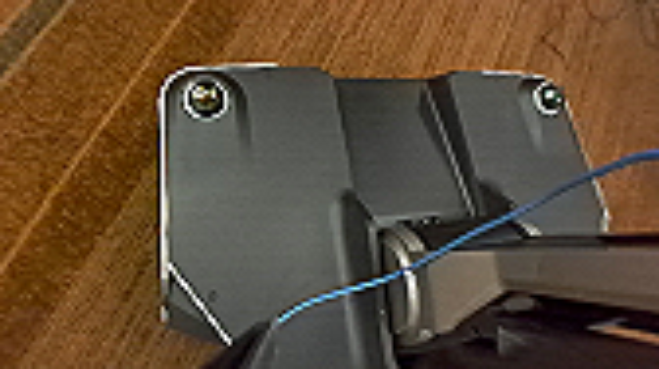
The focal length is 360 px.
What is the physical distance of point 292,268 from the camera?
1.383 ft

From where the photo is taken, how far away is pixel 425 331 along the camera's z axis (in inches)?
13.54

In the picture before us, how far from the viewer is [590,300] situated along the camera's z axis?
0.219 meters

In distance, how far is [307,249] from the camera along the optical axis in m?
0.430

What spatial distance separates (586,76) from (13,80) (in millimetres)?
1406

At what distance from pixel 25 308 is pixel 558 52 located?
4.577 feet

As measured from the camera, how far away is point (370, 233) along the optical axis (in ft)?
1.359

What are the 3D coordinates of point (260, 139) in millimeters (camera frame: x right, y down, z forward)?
(-86, -57, 449)

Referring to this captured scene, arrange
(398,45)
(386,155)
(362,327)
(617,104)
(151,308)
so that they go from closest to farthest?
1. (362,327)
2. (386,155)
3. (151,308)
4. (398,45)
5. (617,104)

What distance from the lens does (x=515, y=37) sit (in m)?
1.012

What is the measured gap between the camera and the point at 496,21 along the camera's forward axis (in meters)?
0.996

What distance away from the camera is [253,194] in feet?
1.419

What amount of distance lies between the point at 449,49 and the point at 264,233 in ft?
2.487

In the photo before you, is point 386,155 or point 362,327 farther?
point 386,155

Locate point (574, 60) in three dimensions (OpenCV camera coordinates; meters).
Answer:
(0.723, -0.365, 1.047)

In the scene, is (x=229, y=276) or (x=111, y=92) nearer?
(x=229, y=276)

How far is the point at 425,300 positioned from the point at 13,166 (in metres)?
0.703

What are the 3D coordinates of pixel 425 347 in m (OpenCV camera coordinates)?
(0.098, 0.166, 0.362)

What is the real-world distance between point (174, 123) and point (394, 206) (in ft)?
1.000

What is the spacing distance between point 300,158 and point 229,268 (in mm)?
159

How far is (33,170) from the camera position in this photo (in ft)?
2.046

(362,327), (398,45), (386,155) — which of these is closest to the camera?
(362,327)

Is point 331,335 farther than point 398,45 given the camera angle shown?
No
